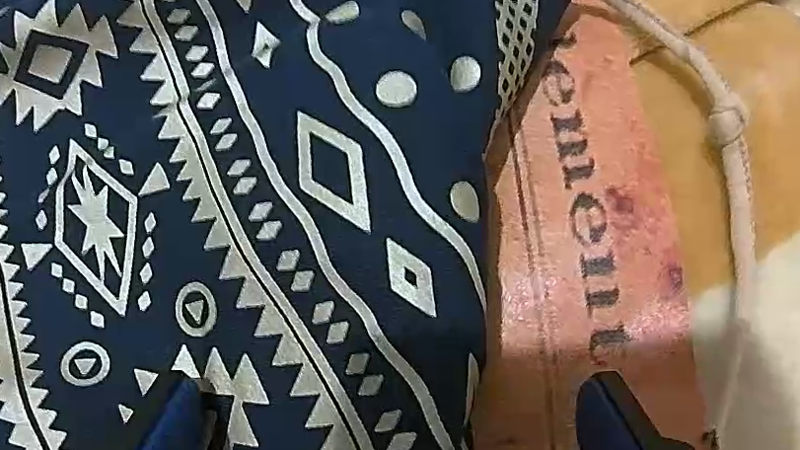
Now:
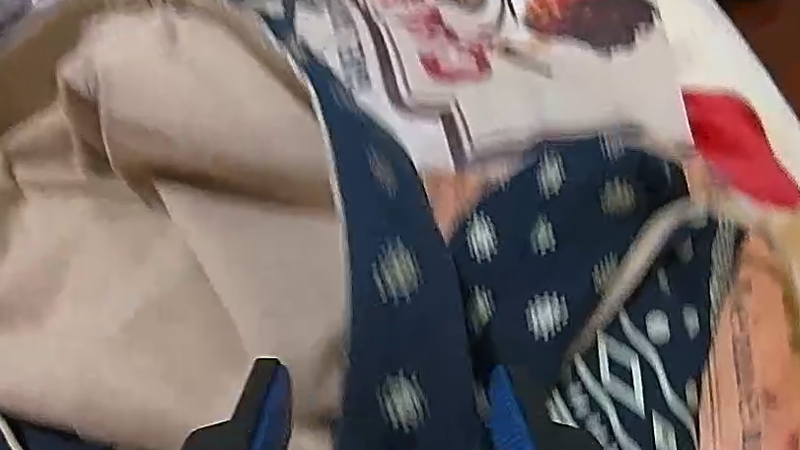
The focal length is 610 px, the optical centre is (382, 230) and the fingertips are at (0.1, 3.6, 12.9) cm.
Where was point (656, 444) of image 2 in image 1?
[391, 275]
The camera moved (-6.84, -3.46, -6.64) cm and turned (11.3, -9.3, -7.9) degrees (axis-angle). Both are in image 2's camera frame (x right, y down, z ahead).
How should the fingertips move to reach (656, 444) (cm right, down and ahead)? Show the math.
Match in image 1: (391, 275)
Lens distortion: too large to triangulate
Depth by eye ≈ 16.8 cm
Right of the camera ≈ 8.5 cm
Down from the camera ≈ 6.7 cm
From the fingertips = (right, down, depth) - fingertips = (8.5, 6.7, 16.8) - (0.1, 3.6, 12.9) = (8.4, 3.1, 3.9) cm
Would the fingertips close on that exact spot? no
